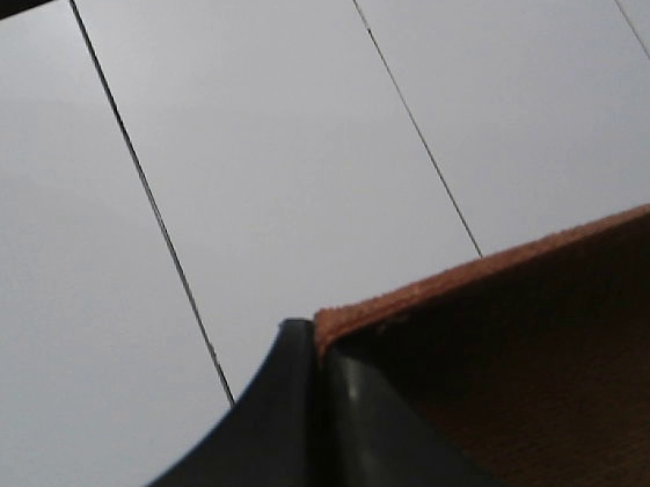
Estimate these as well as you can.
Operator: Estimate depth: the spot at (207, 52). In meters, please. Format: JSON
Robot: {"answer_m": 0.702}
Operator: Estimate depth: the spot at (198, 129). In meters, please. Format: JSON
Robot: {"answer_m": 0.679}
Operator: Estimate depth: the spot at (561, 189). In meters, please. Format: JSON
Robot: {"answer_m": 0.713}
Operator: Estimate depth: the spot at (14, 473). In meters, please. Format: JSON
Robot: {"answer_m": 0.583}
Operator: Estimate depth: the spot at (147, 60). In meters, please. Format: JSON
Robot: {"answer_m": 0.692}
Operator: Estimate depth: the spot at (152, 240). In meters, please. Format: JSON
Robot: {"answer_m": 0.645}
